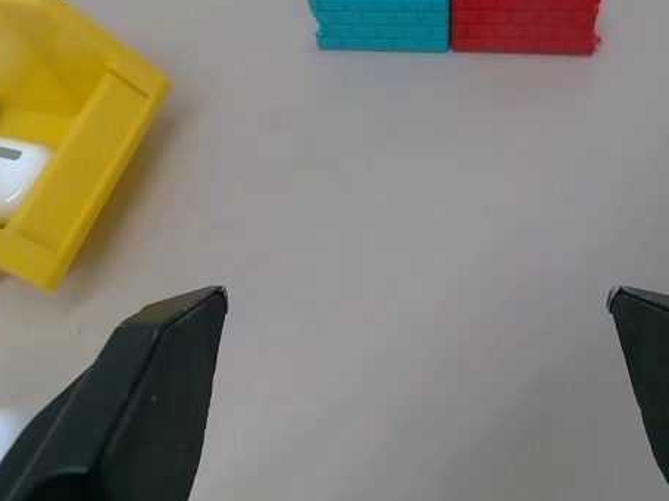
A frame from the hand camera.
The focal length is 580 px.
more remote of the spot at pixel (641, 323) and the spot at pixel (146, 191): spot at pixel (146, 191)
nearer of the spot at pixel (185, 467) and the spot at pixel (444, 288): spot at pixel (185, 467)
the spot at pixel (25, 285) → the spot at pixel (146, 191) length (millimetres): 69
depth reading for the spot at pixel (25, 285) (millimetres): 269
the spot at pixel (3, 397) camera depth (millimetres): 241
range to the spot at pixel (371, 247) (millimetres): 247
